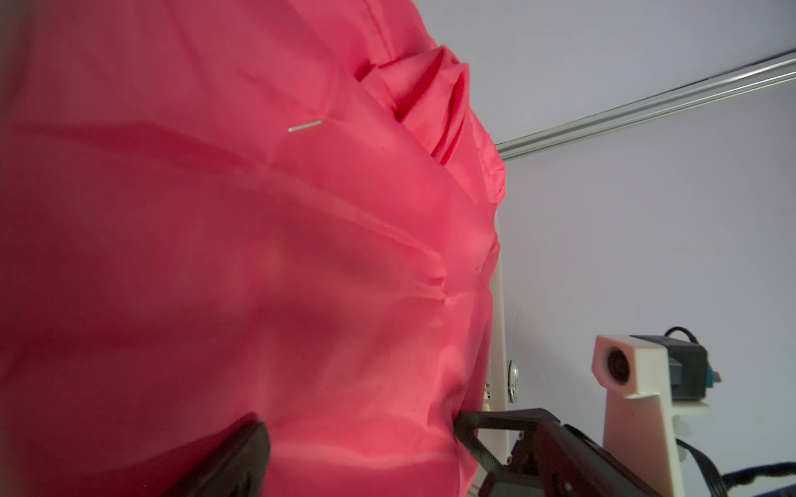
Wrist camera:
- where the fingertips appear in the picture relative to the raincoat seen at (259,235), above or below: below
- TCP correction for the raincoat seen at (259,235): left 46 mm, then up 54 mm
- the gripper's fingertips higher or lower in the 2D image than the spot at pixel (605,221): lower
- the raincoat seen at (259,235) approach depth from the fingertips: 24 mm
